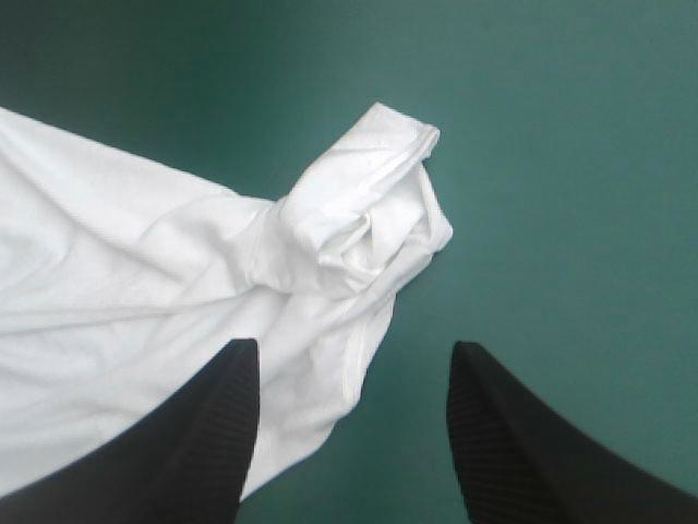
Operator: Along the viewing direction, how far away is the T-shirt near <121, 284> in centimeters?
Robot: Around 34.4 cm.
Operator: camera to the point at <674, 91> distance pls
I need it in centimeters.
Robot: It's roughly 36.0 cm from the lens.
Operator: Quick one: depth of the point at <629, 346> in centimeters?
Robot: 33.3 cm, roughly.
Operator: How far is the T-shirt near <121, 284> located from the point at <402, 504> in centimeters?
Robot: Estimated: 21.9 cm.
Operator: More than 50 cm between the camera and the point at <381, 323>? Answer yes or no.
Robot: No.
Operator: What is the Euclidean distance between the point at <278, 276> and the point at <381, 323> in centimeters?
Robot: approx 7.0 cm
